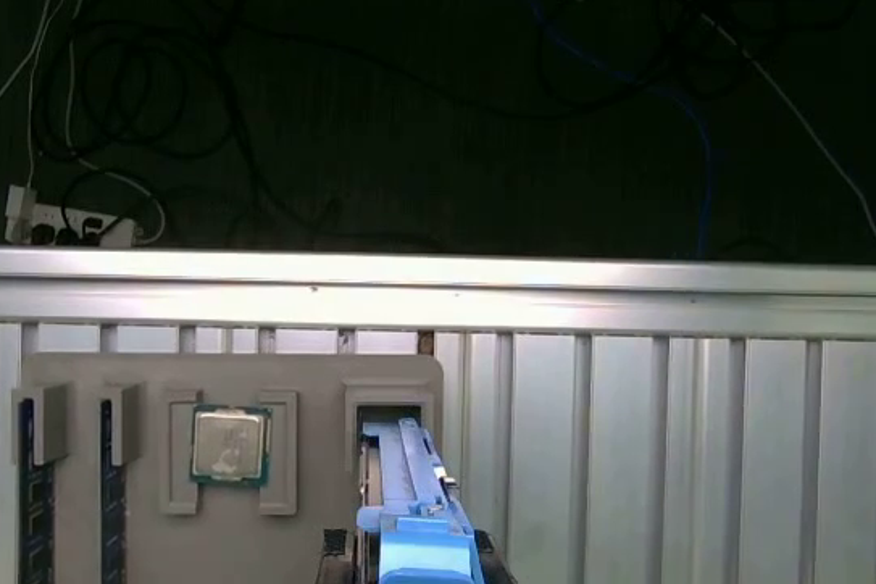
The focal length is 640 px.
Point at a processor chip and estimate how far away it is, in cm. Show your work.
Pixel: (231, 436)
Edges: (191, 442), (267, 447)
Size in pixels = √((267 - 191)² + (447 - 442)²) = 76 px
Physical size ≈ 3.6 cm
Depth = focal length × physical size / size in pixels = 640 × 3.6 / 76 = 30.3 cm
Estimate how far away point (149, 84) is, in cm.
113.5
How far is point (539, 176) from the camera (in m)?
1.14
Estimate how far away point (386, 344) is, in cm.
32.1
